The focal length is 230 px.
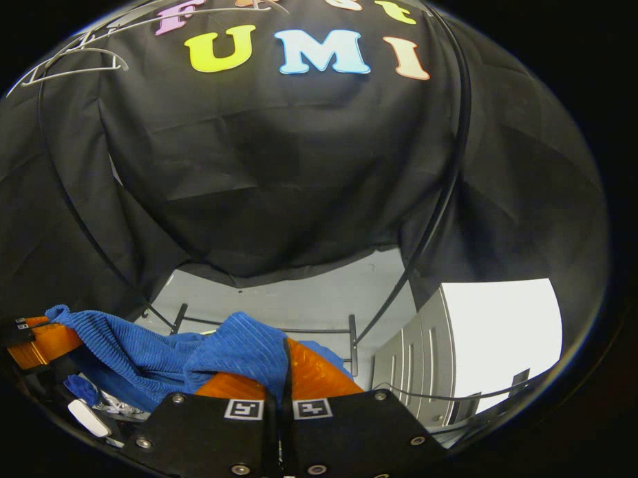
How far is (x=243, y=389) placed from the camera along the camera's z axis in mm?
77

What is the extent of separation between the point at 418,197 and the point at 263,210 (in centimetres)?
76.2

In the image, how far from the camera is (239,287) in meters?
1.06

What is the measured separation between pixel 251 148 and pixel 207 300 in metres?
0.84

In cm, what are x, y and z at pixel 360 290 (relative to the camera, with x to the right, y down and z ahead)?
(22.6, 30.6, 112.8)

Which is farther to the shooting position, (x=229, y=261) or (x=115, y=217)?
(x=229, y=261)

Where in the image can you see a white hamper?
[490,333]

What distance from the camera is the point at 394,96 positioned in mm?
682

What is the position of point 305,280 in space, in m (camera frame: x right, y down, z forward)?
(-0.066, 0.252, 1.166)

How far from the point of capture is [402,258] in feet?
4.16

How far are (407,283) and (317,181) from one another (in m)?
0.81

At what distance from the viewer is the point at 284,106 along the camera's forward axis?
0.66 m

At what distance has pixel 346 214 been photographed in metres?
1.03

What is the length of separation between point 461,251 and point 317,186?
773 mm

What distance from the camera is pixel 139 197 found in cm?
72.8

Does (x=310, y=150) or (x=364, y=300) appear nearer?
(x=310, y=150)

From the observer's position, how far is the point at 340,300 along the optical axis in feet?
3.51

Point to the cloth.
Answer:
(146,353)
